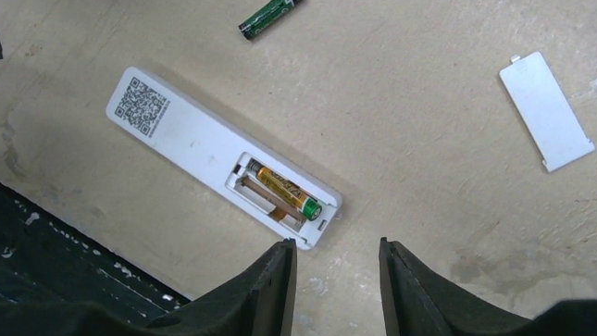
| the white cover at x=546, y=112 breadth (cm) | 2.5 |
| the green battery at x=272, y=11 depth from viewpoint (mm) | 230 |
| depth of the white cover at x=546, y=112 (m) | 0.215 |
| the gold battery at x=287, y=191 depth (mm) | 220 |
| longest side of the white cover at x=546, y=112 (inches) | 2.4 |
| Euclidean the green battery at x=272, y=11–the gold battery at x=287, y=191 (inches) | 4.1 |
